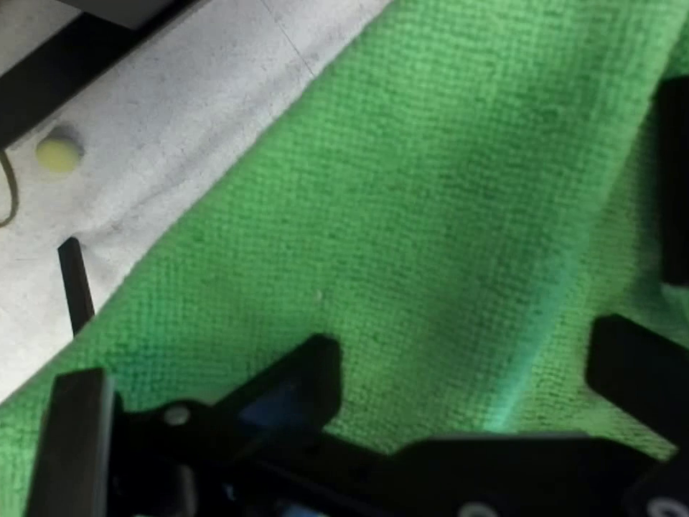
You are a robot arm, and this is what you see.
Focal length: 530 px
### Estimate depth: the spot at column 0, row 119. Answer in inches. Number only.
29.5

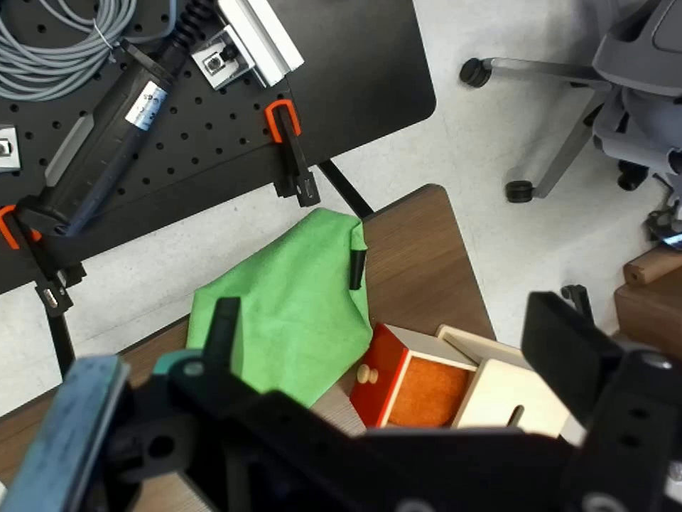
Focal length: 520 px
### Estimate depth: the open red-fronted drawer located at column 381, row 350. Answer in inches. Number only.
23.9

